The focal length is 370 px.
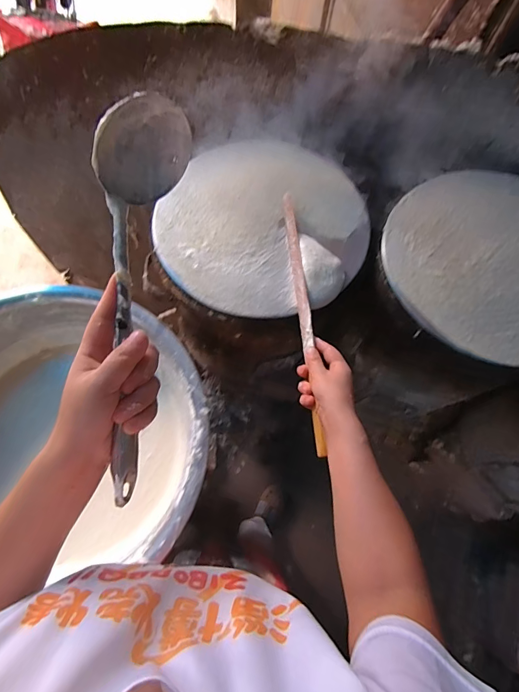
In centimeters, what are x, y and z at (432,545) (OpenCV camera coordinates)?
(61.1, 70.9, 133.4)

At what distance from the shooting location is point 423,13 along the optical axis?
0.913 m

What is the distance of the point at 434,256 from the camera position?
0.641 metres

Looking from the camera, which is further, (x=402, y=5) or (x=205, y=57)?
(x=402, y=5)

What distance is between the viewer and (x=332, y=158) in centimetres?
66.2

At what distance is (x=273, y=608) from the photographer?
30.0 centimetres

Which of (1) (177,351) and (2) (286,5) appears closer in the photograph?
(1) (177,351)

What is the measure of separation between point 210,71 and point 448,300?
63.4 centimetres

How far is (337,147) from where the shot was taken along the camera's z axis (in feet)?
2.126

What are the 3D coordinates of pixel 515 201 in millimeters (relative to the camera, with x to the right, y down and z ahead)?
(477, -271, 719)

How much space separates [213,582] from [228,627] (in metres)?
0.046

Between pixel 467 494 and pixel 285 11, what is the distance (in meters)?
2.021

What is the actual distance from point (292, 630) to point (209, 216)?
58.5 centimetres

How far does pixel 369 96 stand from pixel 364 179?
12.9 centimetres

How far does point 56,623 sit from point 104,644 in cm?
4.4

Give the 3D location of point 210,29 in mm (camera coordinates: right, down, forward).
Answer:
(-90, -571, 668)

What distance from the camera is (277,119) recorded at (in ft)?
2.035

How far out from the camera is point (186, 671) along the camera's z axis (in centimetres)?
23.5

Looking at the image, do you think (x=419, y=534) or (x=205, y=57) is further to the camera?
(x=419, y=534)

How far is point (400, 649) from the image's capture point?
10.50 inches

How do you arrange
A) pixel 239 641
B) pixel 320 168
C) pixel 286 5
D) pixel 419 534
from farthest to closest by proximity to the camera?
pixel 286 5
pixel 419 534
pixel 320 168
pixel 239 641

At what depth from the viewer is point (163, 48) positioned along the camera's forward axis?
0.697 meters

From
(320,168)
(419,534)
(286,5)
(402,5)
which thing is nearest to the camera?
(320,168)
